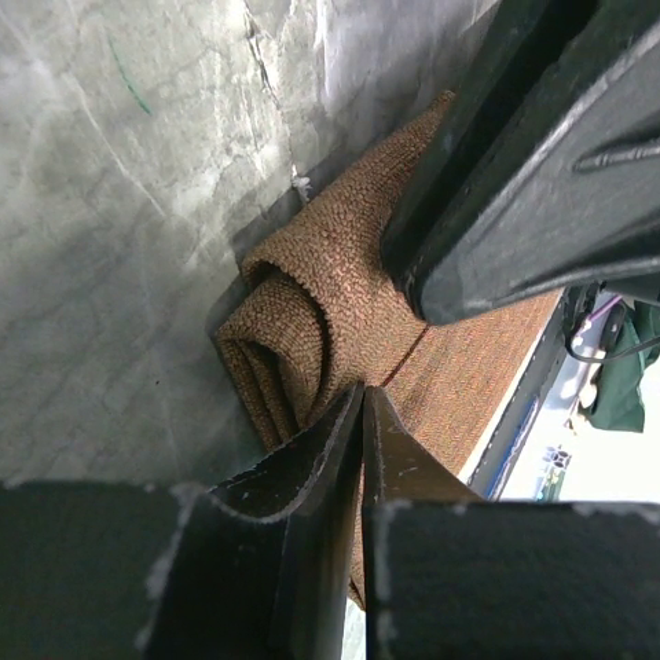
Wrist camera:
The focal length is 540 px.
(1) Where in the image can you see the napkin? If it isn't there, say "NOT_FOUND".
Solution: (300, 288)
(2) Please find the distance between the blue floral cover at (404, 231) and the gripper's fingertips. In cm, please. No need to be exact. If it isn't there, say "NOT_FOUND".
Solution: NOT_FOUND
